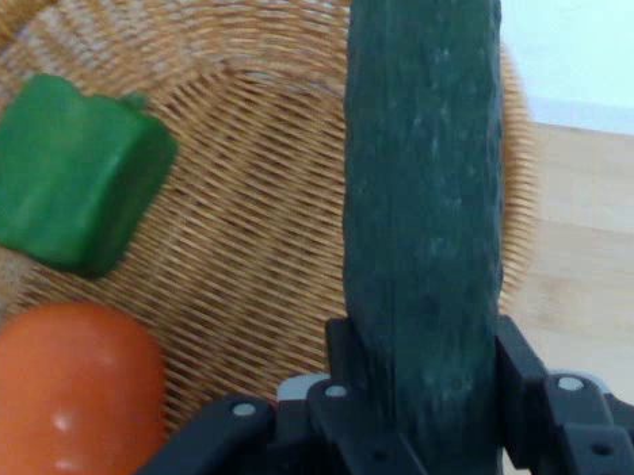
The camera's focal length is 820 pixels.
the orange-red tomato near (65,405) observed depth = 291 millimeters
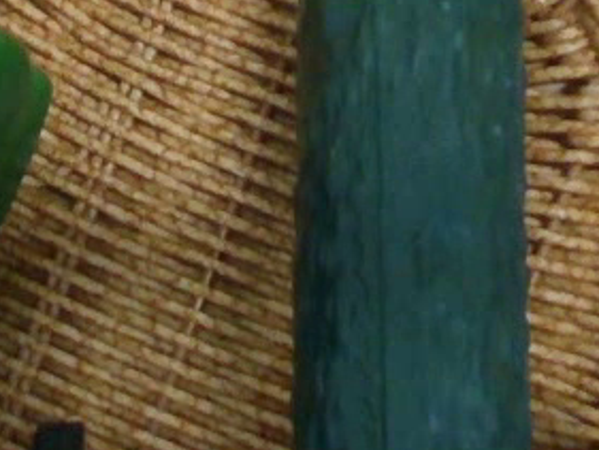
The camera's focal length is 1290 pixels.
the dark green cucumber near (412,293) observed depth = 199 millimeters
